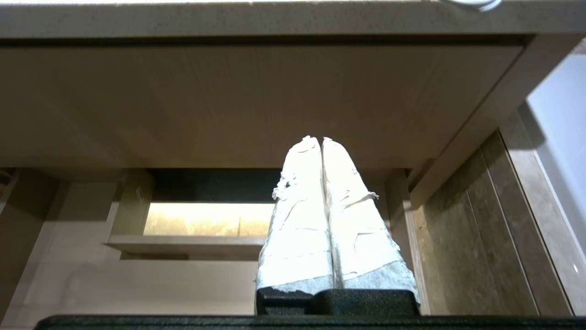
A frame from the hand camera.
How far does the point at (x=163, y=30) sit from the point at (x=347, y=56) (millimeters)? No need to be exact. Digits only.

217

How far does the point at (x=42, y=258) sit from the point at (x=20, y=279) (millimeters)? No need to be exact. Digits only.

60

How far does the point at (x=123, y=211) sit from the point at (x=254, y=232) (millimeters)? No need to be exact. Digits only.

327

